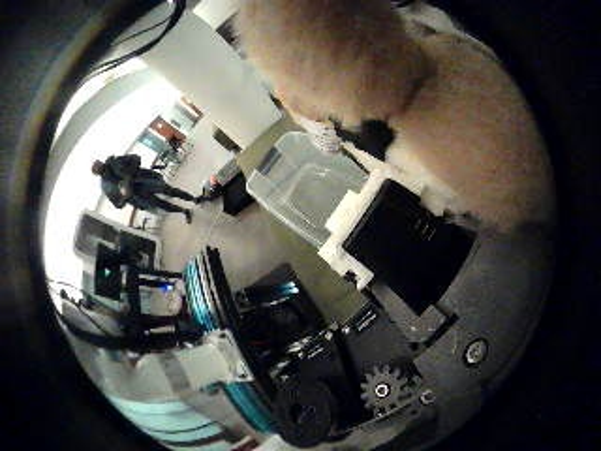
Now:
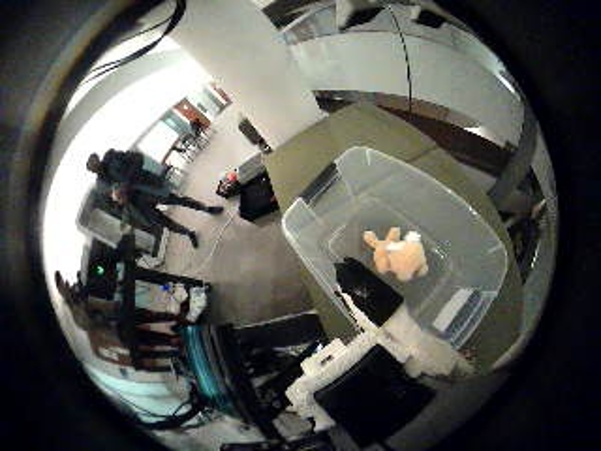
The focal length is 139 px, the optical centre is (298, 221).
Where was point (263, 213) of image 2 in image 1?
[243, 206]
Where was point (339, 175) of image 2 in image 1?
[280, 152]
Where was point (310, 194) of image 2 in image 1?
[263, 166]
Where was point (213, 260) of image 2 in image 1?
hidden
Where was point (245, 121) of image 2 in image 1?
[218, 130]
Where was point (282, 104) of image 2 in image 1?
[247, 112]
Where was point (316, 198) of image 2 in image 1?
[268, 169]
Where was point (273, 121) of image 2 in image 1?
[241, 127]
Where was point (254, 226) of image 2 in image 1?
[237, 219]
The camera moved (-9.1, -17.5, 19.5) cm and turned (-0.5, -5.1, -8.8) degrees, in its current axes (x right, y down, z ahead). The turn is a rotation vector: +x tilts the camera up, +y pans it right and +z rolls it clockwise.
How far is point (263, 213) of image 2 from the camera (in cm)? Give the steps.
In image 1: (243, 206)
Lens distortion: small
Corrected for the turn = (243, 206) rotated by (0.5, 5.1, 8.8) degrees = (260, 198)
Disparity in y = 198 - 213 = -15 px
Pixels from centre = 198 - 221 = -23 px
Depth = (focal length · move down - pixels from centre · move ahead) / disparity = (139 · (-17.5) - (-23) · 19.5) / (-15) = (-2432.5 - (-448.5)) / (-15) = -1984 / (-15) = 132.3 cm
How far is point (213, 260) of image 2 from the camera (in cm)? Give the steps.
In image 1: hidden, so can't triangulate
Depth ≈ 143.1 cm
